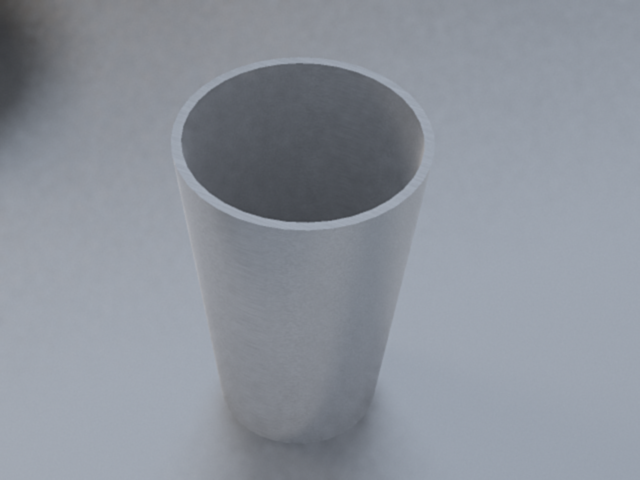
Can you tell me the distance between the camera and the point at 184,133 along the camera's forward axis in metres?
0.409

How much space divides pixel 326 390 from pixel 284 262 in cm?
6.9

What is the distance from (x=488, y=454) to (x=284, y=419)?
7.1 cm

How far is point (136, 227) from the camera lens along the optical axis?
1.763 feet

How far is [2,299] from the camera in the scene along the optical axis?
0.509 meters

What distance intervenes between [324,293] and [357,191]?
0.063 m

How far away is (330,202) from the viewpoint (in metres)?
0.462

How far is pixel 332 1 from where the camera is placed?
648 millimetres

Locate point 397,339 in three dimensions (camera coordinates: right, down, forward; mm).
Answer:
(28, 36, 499)

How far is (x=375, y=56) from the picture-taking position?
0.619 m

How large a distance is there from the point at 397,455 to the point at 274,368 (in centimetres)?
6.0

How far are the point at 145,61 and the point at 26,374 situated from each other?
0.599 feet

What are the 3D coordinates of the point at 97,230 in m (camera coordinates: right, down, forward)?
(-0.087, -0.004, 0.536)

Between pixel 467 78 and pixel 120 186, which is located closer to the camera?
pixel 120 186

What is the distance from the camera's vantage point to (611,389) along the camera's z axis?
1.592 feet

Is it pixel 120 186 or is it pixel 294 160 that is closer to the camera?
pixel 294 160

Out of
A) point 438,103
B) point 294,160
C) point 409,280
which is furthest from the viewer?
point 438,103

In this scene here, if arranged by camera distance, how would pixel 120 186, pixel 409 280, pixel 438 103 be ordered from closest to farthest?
pixel 409 280
pixel 120 186
pixel 438 103

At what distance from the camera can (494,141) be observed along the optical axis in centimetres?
57.9

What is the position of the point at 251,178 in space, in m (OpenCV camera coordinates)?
(-0.023, -0.020, 0.452)

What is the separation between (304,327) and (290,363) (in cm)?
2.0

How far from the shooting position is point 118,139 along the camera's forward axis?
57.4 centimetres
